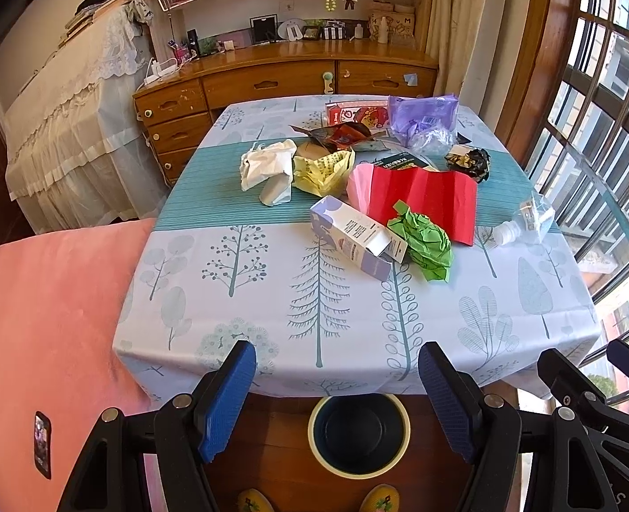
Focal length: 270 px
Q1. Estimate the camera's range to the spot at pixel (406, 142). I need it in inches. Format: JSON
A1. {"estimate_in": 17.6}

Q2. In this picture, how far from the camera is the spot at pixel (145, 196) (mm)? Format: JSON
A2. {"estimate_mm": 1268}

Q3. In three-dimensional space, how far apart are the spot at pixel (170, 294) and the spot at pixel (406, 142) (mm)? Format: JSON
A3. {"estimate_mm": 452}

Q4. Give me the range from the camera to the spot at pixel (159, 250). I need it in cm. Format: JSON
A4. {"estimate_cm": 36.5}

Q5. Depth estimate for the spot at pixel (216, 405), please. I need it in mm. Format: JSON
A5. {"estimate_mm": 76}

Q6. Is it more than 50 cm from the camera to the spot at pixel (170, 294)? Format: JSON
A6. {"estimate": false}

